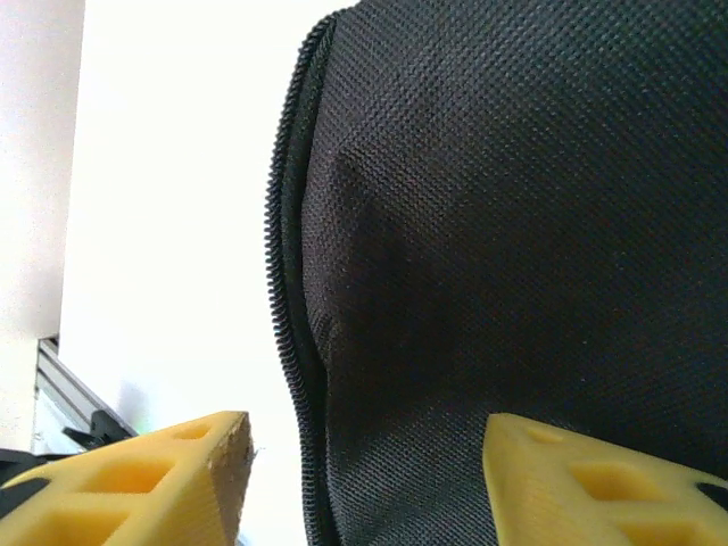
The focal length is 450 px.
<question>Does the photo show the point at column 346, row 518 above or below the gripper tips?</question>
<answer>In the photo, the point at column 346, row 518 is below the gripper tips.</answer>
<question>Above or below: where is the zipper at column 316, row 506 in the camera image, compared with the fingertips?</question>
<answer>In the camera image, the zipper at column 316, row 506 is below the fingertips.</answer>
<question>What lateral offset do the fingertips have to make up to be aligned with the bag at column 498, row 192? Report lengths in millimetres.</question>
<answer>Looks like 23 millimetres to the right.</answer>
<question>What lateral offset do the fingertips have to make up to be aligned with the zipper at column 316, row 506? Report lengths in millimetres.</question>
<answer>Looks like 12 millimetres to the left.</answer>
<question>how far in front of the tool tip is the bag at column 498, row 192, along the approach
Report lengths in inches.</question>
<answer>The bag at column 498, row 192: 0.4 inches.</answer>
